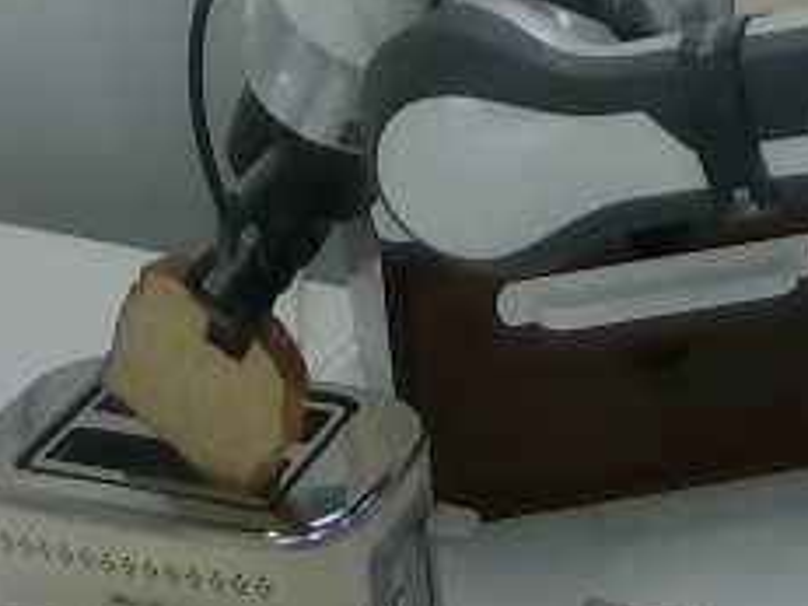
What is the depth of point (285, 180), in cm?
92.7
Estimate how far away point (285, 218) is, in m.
0.943
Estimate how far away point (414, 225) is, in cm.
77.9
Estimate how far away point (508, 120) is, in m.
0.738
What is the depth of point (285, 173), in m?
0.924
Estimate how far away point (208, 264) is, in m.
0.958
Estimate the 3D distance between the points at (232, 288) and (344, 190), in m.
0.069
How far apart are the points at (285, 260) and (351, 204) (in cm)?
5.7
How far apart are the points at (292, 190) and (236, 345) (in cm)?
13.9
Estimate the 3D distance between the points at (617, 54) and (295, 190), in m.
0.235
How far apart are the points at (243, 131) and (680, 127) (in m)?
0.272
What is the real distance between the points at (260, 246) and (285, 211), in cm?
2.3
